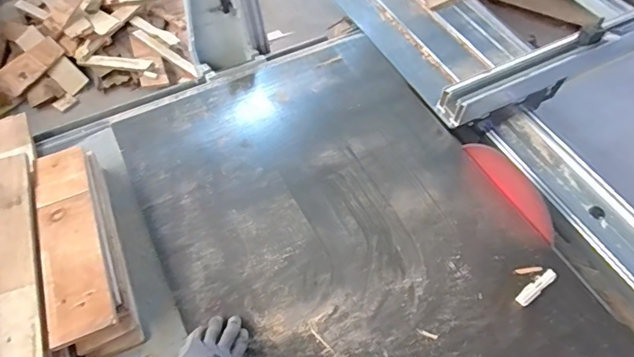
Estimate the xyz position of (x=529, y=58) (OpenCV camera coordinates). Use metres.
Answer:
(0.479, -0.270, 1.008)

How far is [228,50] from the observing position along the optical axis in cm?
116.4

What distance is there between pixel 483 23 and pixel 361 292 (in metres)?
0.819

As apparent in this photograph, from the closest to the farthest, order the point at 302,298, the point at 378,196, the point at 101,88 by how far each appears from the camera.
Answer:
the point at 302,298
the point at 378,196
the point at 101,88

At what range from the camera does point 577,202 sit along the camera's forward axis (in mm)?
991

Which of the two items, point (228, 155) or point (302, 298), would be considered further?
point (228, 155)

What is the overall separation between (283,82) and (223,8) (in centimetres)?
26.8

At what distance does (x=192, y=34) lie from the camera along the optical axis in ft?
3.598

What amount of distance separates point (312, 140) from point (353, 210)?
0.189 m

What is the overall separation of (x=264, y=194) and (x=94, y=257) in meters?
0.322

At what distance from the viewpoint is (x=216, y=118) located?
3.231 feet

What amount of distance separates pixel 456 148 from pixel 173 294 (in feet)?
2.226

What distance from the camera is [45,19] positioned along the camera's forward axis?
6.674 feet

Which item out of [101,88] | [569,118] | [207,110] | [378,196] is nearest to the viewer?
[378,196]

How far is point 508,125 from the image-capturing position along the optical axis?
1095 millimetres

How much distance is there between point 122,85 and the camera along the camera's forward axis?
2.014m

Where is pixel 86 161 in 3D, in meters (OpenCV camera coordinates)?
(-0.420, -0.031, 0.799)

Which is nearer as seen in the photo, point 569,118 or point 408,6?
point 408,6

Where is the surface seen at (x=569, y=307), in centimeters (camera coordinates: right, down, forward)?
(43.1, 22.0, 76.4)

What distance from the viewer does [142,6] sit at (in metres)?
2.211

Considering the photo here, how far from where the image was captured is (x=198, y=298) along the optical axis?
754mm

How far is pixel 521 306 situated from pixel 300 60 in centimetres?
72.4

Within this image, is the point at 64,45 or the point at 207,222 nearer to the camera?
the point at 207,222
